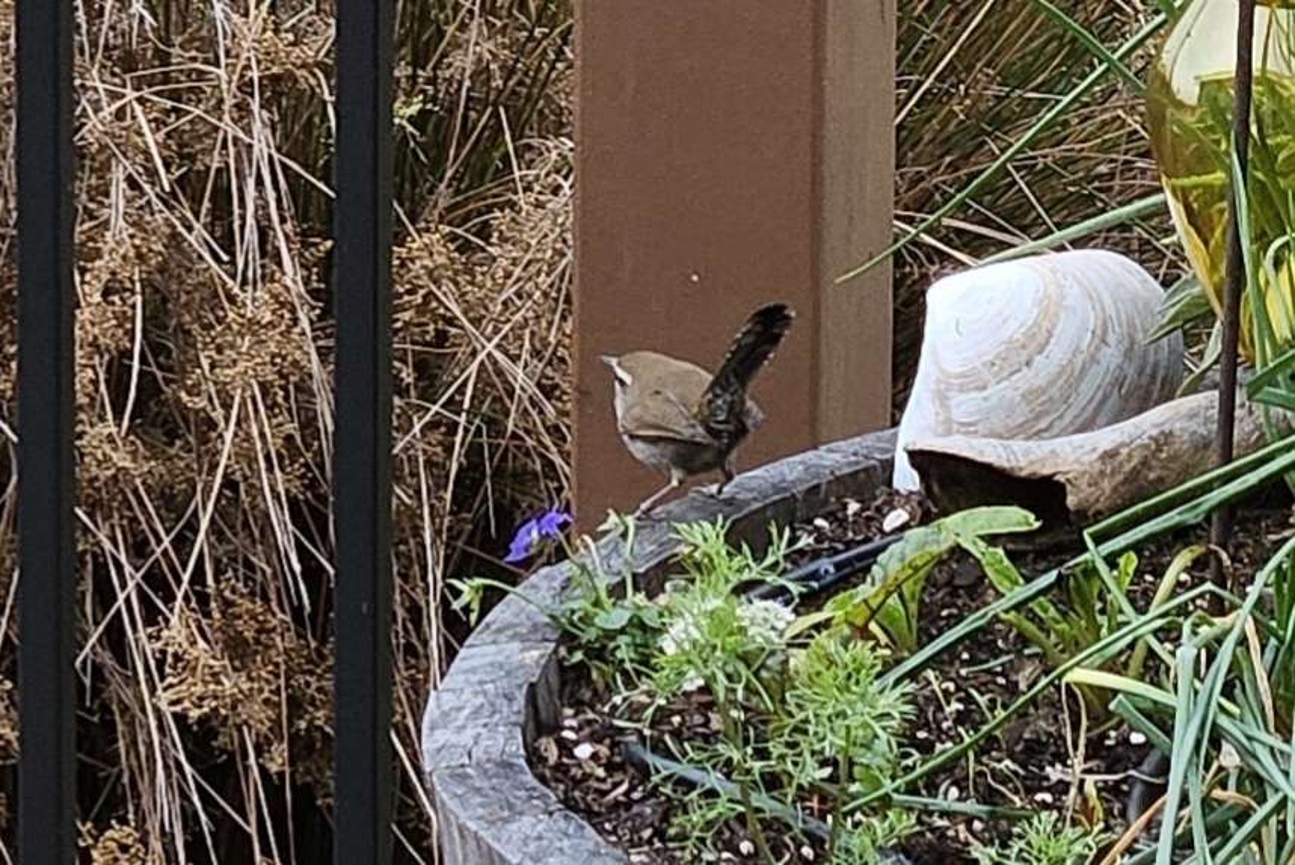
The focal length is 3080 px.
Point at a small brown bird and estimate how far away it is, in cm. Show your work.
Pixel: (693, 403)
Edge pixels: (634, 458), (794, 313)
Span in pixels = √((794 − 634)² + (458 − 313)²) = 216 px
Real span ≈ 9.3 cm
Distance from the camera = focal length × real span / span in pixels = 3080 × 9.3 / 216 = 132.6 cm
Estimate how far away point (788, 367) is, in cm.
132.6
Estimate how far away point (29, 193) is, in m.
1.116
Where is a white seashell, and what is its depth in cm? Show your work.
Pixel: (1087, 464)
Edge pixels: (927, 491), (1289, 427)
Span in pixels = √((1289 − 927)² + (491 − 427)²) = 368 px
Real span ≈ 13.2 cm
Distance from the camera = focal length × real span / span in pixels = 3080 × 13.2 / 368 = 110.5 cm
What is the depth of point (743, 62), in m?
1.302
